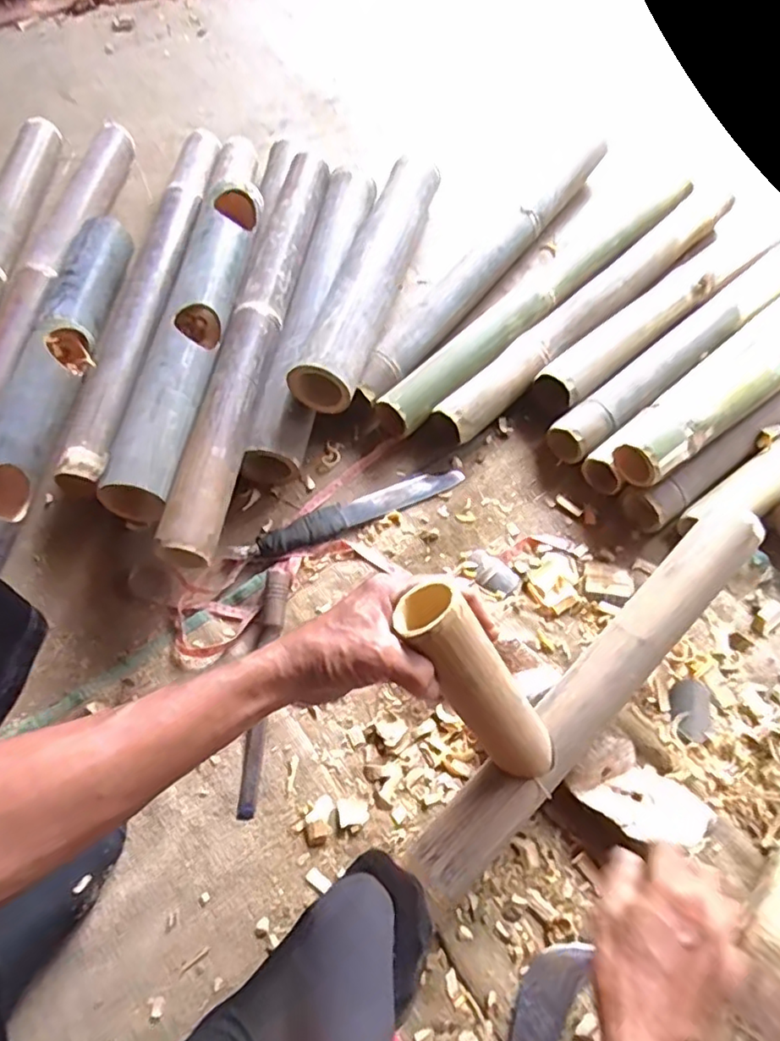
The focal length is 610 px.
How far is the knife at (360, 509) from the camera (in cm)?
72.3
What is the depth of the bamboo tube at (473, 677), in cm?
46.7
